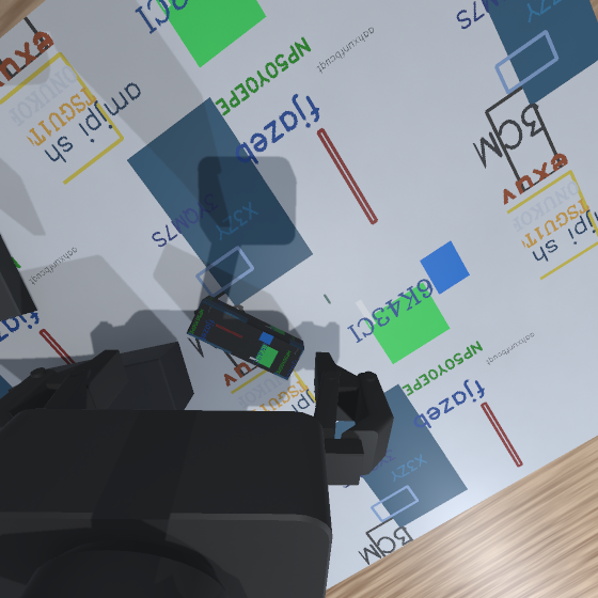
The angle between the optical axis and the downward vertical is 11 deg.
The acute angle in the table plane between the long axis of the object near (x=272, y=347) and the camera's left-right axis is 27 deg.
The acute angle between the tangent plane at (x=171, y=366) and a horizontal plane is 90 deg.
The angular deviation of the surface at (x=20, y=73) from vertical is 90 deg.
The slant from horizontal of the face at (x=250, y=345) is 0 deg.
